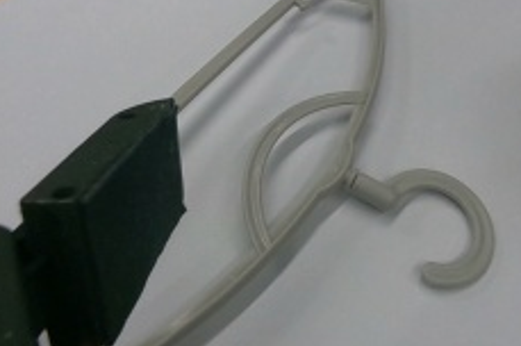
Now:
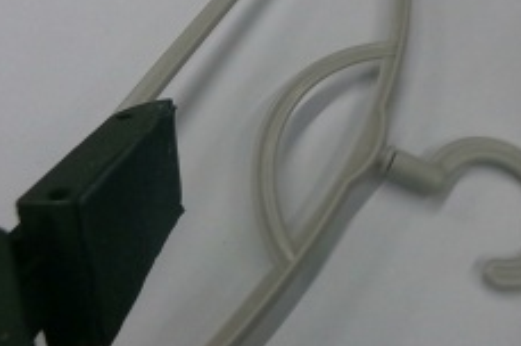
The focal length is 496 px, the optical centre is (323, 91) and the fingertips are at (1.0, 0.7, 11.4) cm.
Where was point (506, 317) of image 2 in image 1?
[437, 310]
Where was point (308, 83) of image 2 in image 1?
[293, 117]
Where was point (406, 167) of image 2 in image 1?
[366, 186]
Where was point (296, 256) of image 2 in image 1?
[272, 243]
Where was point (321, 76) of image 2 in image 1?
[305, 112]
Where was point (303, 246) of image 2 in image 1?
[278, 237]
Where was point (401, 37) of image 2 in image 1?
[372, 87]
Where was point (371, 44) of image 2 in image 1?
[348, 92]
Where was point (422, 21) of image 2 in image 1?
[391, 79]
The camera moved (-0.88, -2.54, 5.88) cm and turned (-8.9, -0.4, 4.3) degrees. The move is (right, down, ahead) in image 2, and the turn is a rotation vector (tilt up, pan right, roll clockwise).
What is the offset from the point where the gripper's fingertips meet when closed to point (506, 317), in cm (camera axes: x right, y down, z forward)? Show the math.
Same point in image 1: (437, 310)
Lens distortion: small
Corrected for the turn = (437, 310) rotated by (8.9, 0.4, -4.3) degrees = (447, 215)
Shift in y = 215 − 317 = -102 px
Pixels from centre = 215 − 91 = 124 px
Depth = (focal length × move down − pixels from centre × move ahead) ÷ shift = (496 × (-2.54) − 124 × 5.88) ÷ (-102) = (-1259.84 − 729.12) ÷ (-102) = -1988.96 ÷ (-102) = 19.5 cm
Right of the camera ≈ 7.3 cm
Down from the camera ≈ 9.0 cm
From the fingertips = (right, down, depth) − fingertips = (7.3, 9.0, 19.5) − (1.0, 0.7, 11.4) = (6.3, 8.3, 8.1) cm
If I closed now, would that point be between the fingertips? no
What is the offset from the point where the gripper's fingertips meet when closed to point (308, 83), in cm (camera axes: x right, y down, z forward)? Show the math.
Same point in image 1: (293, 117)
Lens distortion: small
Corrected for the turn = (293, 117) rotated by (8.9, 0.4, -4.3) degrees = (296, 42)
Shift in y = 42 − 83 = -41 px
Pixels from centre = 42 − 91 = -49 px
Depth = (focal length × move down − pixels from centre × move ahead) ÷ shift = (496 × (-2.54) − (-49) × 5.88) ÷ (-41) = (-1259.84 − (-288.12)) ÷ (-41) = -971.72 ÷ (-41) = 23.7 cm
Right of the camera = (x − centre x) × depth ÷ focal length = (308 − 323) × 23.7 ÷ 496 = -0.7 cm
Down from the camera = (y − centre y) × depth ÷ focal length = (83 − 91) × 23.7 ÷ 496 = -0.4 cm
From the fingertips = (right, down, depth) − fingertips = (-0.7, -0.4, 23.7) − (1.0, 0.7, 11.4) = (-1.7, -1.1, 12.3) cm
If I closed now, would that point be between the fingertips? no
